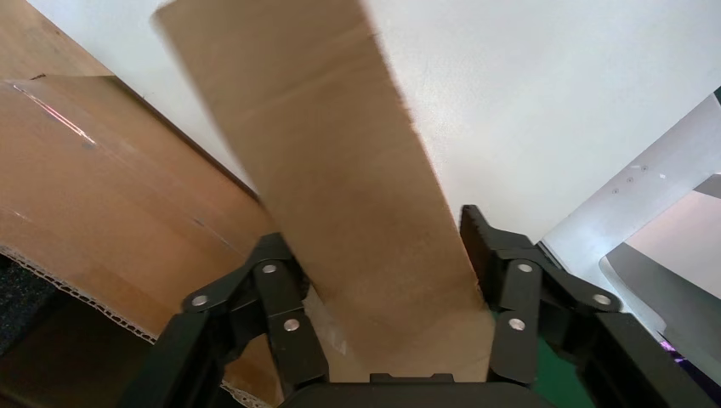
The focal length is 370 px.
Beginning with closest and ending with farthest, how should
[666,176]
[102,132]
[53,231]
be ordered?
[53,231] < [102,132] < [666,176]

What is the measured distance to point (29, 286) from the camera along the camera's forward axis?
1.099ft

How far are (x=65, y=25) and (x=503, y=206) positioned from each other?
0.410m

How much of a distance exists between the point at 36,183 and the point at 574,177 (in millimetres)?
430

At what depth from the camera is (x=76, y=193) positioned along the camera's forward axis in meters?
0.197

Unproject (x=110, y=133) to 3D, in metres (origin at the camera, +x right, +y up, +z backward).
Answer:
(-0.172, 0.051, -0.251)

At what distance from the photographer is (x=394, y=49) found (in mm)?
298

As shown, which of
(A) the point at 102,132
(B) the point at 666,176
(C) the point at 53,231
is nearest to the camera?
(C) the point at 53,231

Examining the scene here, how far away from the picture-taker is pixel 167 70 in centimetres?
30.4

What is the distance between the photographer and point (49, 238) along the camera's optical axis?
0.171 meters

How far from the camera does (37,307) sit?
356 millimetres

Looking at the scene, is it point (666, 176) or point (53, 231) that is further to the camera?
point (666, 176)

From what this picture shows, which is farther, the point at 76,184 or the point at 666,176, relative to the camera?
the point at 666,176

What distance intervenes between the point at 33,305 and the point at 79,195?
24.3 cm

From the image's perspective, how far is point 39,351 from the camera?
38.1cm

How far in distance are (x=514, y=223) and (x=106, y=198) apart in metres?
0.359

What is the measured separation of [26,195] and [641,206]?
3.225ft

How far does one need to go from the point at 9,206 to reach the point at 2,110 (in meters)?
0.064

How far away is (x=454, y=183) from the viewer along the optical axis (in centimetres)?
36.0

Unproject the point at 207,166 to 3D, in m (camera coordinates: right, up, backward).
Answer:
(-0.139, 0.038, -0.332)

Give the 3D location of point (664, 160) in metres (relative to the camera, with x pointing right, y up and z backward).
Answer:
(0.620, 0.099, -0.750)

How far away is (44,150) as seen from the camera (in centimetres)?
19.8
